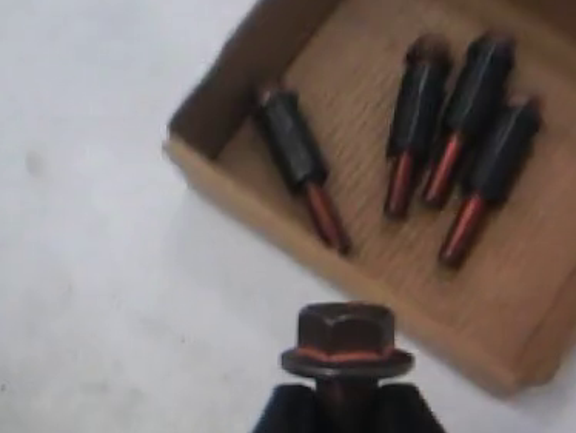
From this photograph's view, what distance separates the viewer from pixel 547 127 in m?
0.307

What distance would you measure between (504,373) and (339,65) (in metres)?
0.152

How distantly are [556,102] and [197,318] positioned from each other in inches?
6.78

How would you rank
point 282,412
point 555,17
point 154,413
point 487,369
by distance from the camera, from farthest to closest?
point 555,17 > point 154,413 > point 487,369 > point 282,412

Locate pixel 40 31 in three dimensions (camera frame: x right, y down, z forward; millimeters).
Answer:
(-107, -80, 341)

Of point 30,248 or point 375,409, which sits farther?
point 30,248

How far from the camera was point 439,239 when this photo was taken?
294 mm

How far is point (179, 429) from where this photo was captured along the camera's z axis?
0.280m

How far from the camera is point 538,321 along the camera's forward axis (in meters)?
0.279

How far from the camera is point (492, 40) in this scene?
0.993 ft

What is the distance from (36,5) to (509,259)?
0.233 meters

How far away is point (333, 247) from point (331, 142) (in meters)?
0.048

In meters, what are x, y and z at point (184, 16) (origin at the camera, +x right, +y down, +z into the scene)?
(-0.045, -0.088, 0.339)

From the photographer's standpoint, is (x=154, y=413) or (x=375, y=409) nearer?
(x=375, y=409)

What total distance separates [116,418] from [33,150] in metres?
0.117

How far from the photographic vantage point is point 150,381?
28.7cm

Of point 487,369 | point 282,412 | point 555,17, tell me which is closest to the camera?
point 282,412

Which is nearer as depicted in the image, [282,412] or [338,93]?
[282,412]

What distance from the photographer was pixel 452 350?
0.247 meters

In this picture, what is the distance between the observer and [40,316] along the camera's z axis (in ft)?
0.978

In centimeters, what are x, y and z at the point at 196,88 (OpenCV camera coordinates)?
(-3.4, -4.7, 28.5)

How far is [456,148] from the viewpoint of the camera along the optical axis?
0.959ft

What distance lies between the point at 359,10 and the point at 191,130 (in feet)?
0.326
